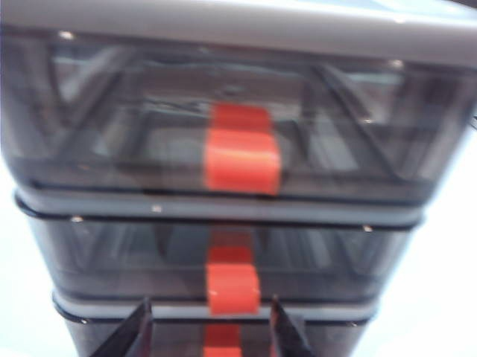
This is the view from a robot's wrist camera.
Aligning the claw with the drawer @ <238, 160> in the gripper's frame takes 8 mm right and 44 mm up.
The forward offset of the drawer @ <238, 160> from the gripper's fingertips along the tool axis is 7 mm.
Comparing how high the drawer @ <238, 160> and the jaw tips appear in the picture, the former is higher.
